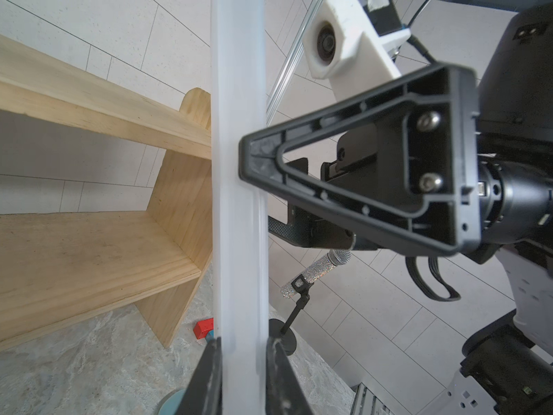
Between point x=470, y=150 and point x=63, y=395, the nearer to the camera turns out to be point x=470, y=150.
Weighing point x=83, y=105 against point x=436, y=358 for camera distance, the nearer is point x=83, y=105.
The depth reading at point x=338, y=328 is 78.5 cm.
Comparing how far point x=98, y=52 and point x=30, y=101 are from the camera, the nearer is point x=30, y=101.
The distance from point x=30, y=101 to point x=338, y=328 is 86.5 cm.
